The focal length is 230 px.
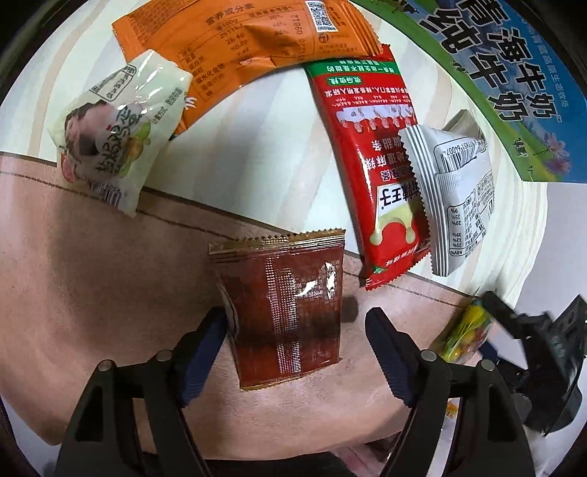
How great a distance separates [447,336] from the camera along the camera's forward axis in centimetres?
15.0

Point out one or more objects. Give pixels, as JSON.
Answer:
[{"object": "pink cloth", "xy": [91, 293]}, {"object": "candy bag", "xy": [464, 332]}, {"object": "brown packet", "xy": [284, 308]}]
